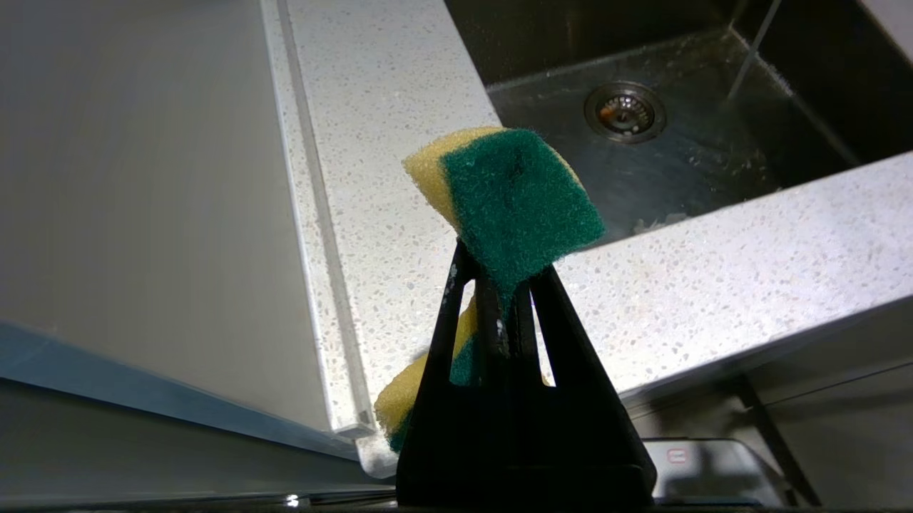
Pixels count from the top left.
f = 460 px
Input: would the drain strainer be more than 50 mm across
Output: Yes
